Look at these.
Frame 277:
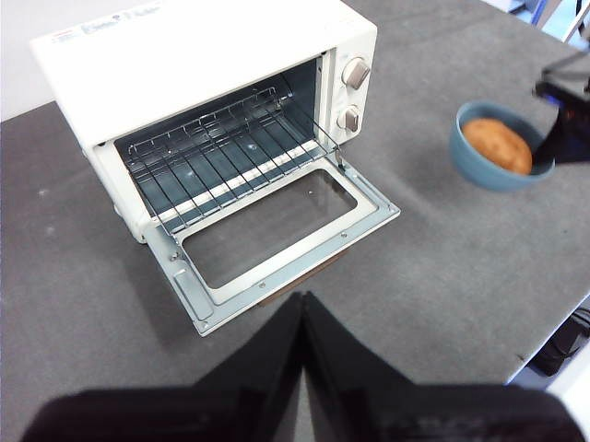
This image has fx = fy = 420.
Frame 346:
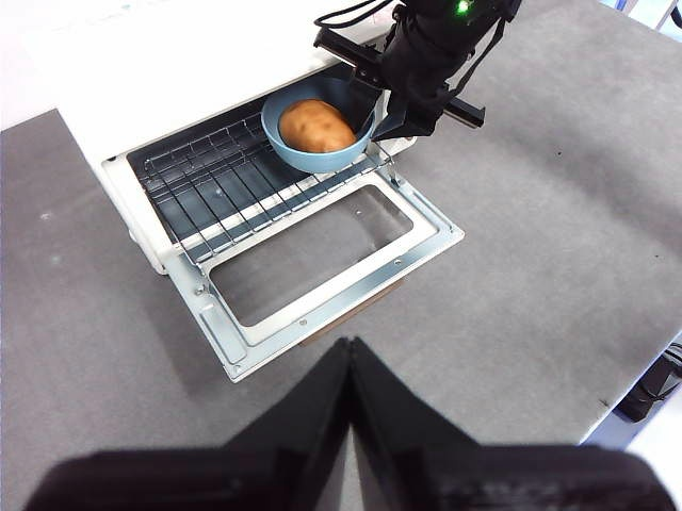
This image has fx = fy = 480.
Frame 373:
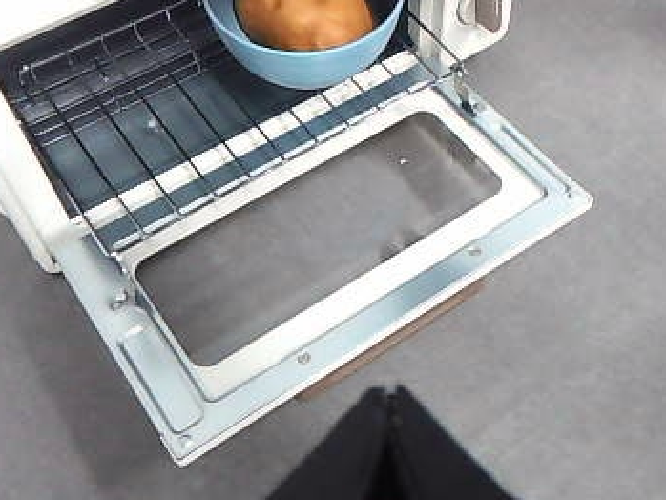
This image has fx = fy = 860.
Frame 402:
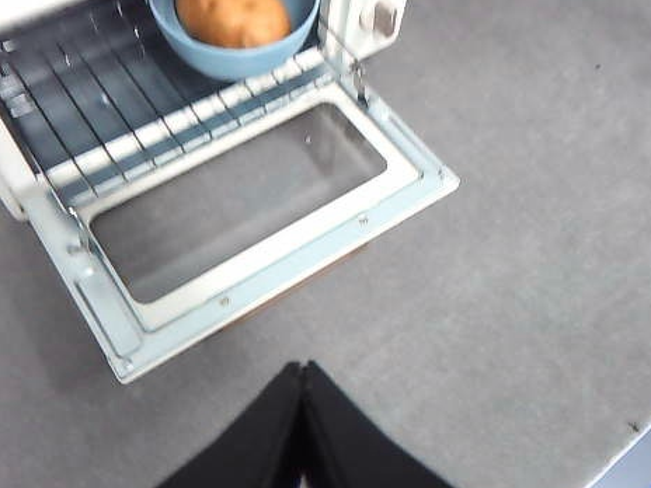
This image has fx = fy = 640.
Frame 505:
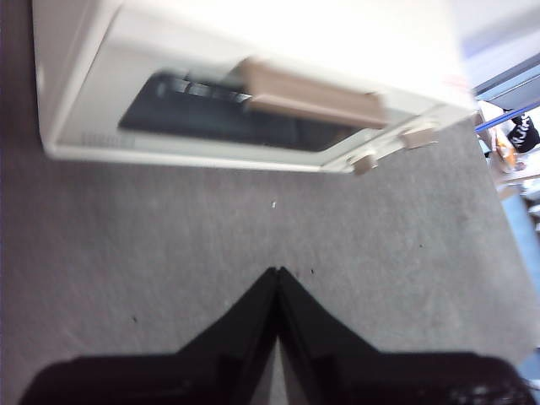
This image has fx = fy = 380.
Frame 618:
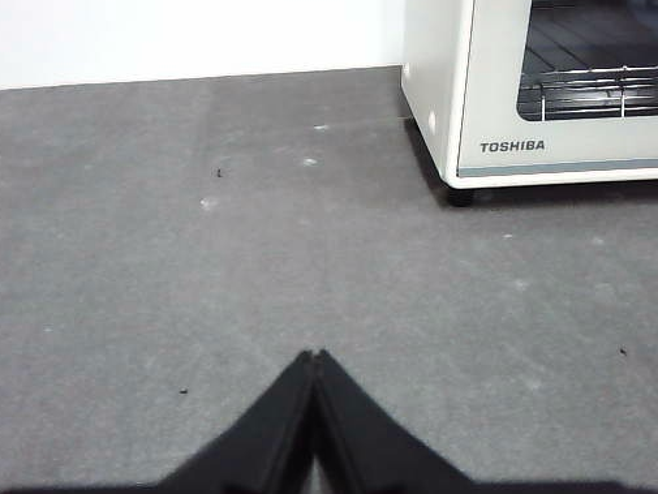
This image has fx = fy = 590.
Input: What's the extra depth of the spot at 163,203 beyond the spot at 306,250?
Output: About 6.0 centimetres.
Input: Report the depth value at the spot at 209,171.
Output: About 49.1 centimetres.
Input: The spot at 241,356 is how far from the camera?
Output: About 30.3 centimetres.
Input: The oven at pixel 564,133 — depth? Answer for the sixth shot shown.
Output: About 38.3 centimetres.
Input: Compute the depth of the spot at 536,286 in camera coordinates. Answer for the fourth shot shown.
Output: About 51.4 centimetres.
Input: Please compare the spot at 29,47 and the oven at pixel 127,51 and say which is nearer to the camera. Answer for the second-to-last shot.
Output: The oven at pixel 127,51.
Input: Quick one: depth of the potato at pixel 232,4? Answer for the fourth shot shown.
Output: About 46.1 centimetres.
